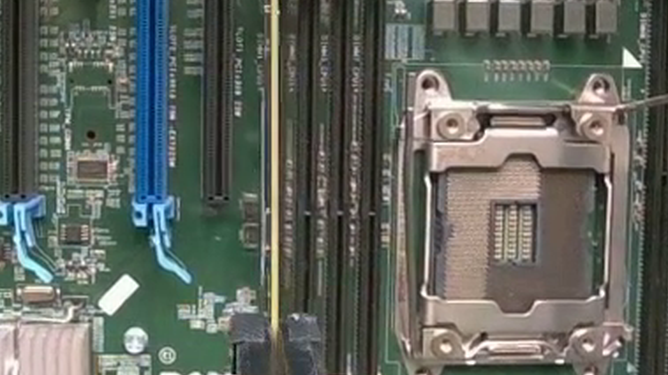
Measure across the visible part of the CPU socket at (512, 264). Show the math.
Real span ≈ 8.3 cm
Opposite edges: (512, 102), (512, 363)
Span in pixels = 363 - 102 = 261 px
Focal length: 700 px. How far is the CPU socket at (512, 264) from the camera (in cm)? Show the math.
Depth = focal length · real span / span in pixels = 700 · 8.3 / 261 = 22.3 cm
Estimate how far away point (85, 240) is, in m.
0.218
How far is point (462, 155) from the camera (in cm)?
21.6
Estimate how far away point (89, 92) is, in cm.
21.8
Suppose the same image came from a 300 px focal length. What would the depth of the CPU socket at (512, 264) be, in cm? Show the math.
Depth = focal length · real span / span in pixels = 300 · 8.3 / 261 = 9.5 cm
